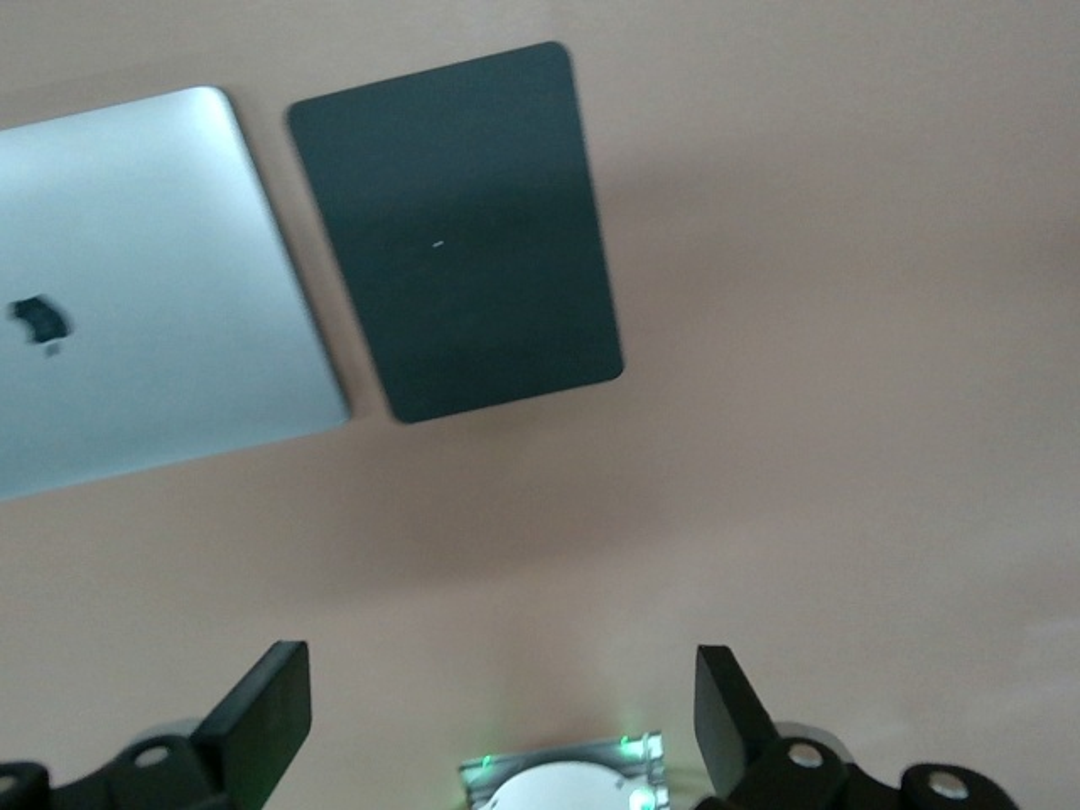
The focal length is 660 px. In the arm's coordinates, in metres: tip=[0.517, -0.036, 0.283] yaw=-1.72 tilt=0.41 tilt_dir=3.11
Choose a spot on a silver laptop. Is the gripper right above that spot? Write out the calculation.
Silver laptop: at (159, 336)
Where the gripper would land: (503, 293)
Error right in the picture ≈ -0.214 m
Error up in the picture ≈ -0.014 m
Picture right, in the arm's axes = (cos(yaw), sin(yaw)) = (cos(-1.72), sin(-1.72)) = (-0.149, -0.989)
Picture up, in the arm's axes = (-sin(yaw), cos(yaw)) = (0.989, -0.149)
Move = error right * picture right + error up * picture up = -0.214 * (-0.149, -0.989) + (-0.014) * (0.989, -0.149) = (0.018, 0.214) m
New position = tip + move = (0.517, -0.036) + (0.018, 0.214) = (0.535, 0.178) m
Distance to move = sqrt(0.018^2 + 0.214^2) = 0.215 m
Lined up (within 0.02 m)? 0.215 >= 0.02, so no
